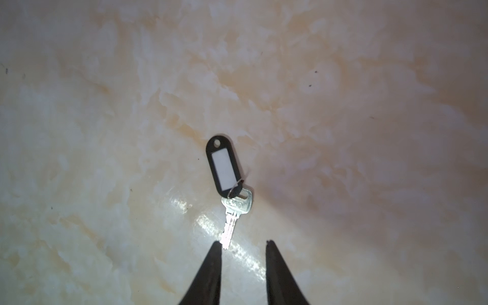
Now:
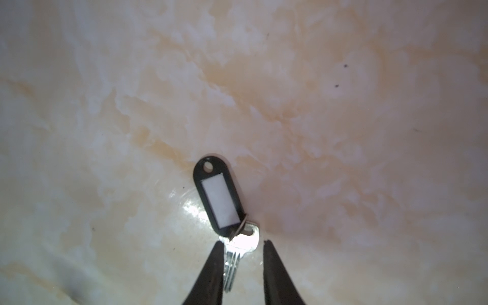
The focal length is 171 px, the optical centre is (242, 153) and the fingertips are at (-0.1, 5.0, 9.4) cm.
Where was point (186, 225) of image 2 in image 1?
[198, 188]
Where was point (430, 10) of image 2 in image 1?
[374, 33]
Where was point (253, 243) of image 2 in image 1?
[247, 204]
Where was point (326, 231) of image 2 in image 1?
[306, 199]
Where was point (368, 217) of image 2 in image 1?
[340, 188]
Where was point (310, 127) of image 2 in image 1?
[292, 115]
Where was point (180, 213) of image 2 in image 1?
[194, 178]
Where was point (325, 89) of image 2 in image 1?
[302, 88]
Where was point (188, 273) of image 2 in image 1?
[195, 231]
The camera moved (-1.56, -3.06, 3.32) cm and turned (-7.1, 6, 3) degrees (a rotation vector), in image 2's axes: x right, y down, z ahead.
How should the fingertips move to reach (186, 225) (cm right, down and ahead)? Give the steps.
Same point in image 1: (198, 188)
Lens distortion: small
Corrected for the turn = (198, 188) rotated by (7.1, -6, -3) degrees = (181, 170)
Shift in y = 170 − 225 = -55 px
Pixels from centre = 170 − 153 = 17 px
Depth = (focal length × move down − pixels from centre × move ahead) / shift = (171 × (-3.06) − 17 × 3.32) / (-55) = (-523.26 − 56.44) / (-55) = -579.7 / (-55) = 10.5 cm
Right of the camera ≈ -3.5 cm
Down from the camera ≈ 4.1 cm
From the fingertips = (right, down, depth) − fingertips = (-3.5, 4.1, 10.5) − (-0.1, 5.0, 9.4) = (-3.4, -0.9, 1.1) cm
Is that point where the fingertips would close? maybe
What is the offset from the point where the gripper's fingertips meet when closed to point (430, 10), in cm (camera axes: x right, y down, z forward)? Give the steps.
Same point in image 1: (374, 33)
Lens distortion: small
Corrected for the turn = (374, 33) rotated by (7.1, -6, -3) degrees = (352, 2)
Shift in x = 352 − 430 = -78 px
Pixels from centre = 352 − 242 = 110 px
Depth = (focal length × move right − pixels from centre × move ahead) / shift = (171 × (-1.56) − 110 × 3.32) / (-78) = (-266.76 − 365.2) / (-78) = -631.96 / (-78) = 8.1 cm
Right of the camera ≈ 8.9 cm
Down from the camera ≈ -6.4 cm
From the fingertips = (right, down, depth) − fingertips = (8.9, -6.4, 8.1) − (-0.1, 5.0, 9.4) = (9.0, -11.4, -1.3) cm
Is that point where the fingertips would close? no
